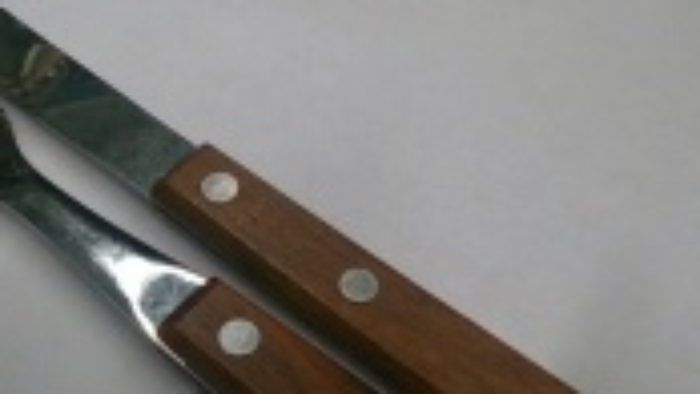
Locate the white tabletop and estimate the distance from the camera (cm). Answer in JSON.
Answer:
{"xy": [593, 34], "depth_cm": 18.3}

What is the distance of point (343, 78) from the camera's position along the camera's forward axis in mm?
168

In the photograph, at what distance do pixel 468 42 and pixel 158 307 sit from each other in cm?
8.6

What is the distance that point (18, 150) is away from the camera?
0.144m

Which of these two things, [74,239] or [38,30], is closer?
[74,239]

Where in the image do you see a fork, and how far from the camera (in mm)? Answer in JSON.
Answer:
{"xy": [70, 235], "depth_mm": 135}

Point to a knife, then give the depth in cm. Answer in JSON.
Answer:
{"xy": [352, 283], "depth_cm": 12.9}

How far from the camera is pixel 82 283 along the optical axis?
13.5cm

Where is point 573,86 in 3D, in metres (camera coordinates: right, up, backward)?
(0.044, 0.022, -0.173)

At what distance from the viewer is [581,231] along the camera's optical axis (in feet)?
0.500

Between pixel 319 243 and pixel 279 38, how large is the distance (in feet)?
0.183

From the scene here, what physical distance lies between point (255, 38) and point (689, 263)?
0.296 ft

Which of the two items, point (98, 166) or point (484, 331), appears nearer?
point (484, 331)

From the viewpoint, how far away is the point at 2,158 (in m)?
0.142

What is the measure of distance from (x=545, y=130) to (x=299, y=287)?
0.063 m

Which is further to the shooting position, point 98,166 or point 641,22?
point 641,22

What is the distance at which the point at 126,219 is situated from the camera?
0.143 meters

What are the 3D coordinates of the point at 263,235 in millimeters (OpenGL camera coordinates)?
(-13, -6, -134)

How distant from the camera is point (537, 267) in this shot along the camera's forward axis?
0.147 metres

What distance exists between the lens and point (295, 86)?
0.165 metres
